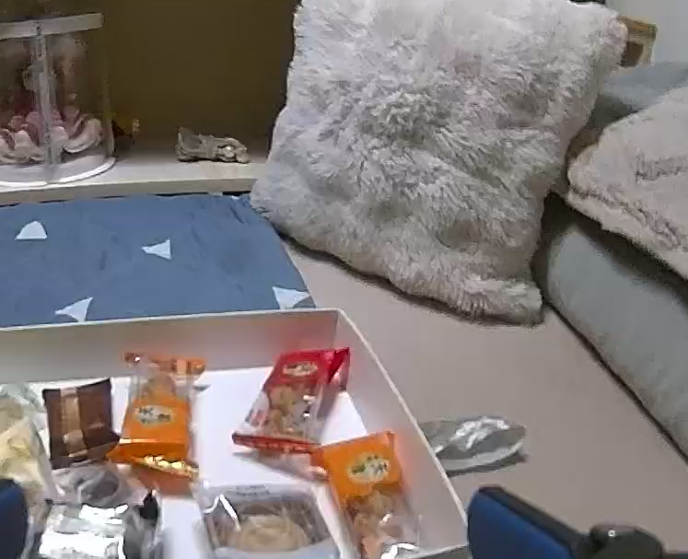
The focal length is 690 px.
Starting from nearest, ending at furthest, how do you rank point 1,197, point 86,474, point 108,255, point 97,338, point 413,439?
point 86,474, point 413,439, point 97,338, point 108,255, point 1,197

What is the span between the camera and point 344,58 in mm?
715

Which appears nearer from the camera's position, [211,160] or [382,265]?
[382,265]

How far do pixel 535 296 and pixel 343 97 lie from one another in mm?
290

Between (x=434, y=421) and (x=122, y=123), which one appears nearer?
(x=434, y=421)

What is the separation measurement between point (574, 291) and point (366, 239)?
227 millimetres

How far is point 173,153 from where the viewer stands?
97.2cm

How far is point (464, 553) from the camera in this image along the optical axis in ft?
1.131

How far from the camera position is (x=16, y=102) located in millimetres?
807

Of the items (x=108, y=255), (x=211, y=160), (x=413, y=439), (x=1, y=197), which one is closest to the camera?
(x=413, y=439)

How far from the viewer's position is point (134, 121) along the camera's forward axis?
1.001m

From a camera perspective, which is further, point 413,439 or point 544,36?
point 544,36

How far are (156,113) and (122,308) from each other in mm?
533

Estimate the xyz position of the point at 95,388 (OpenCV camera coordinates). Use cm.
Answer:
(-18.9, 8.2, 49.5)

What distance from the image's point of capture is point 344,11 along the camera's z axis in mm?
723

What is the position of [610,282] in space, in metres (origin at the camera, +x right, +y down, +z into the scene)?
(0.266, -0.001, 0.648)

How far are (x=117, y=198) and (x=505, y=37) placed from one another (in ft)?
1.588

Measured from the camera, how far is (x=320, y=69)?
2.412 ft

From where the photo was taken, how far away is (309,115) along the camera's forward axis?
2.450 ft

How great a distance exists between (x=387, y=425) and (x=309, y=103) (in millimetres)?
411

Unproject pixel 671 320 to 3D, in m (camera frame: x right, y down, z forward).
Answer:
(0.298, 0.031, 0.570)

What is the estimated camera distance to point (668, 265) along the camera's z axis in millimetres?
587

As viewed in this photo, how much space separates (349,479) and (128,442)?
0.143 metres
